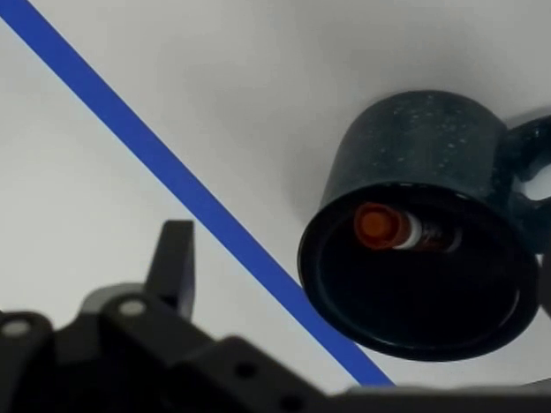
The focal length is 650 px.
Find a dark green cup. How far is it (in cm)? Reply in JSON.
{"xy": [433, 161], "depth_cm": 26.7}
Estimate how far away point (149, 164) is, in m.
0.413
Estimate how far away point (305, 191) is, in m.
0.387
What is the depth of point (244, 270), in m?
0.442
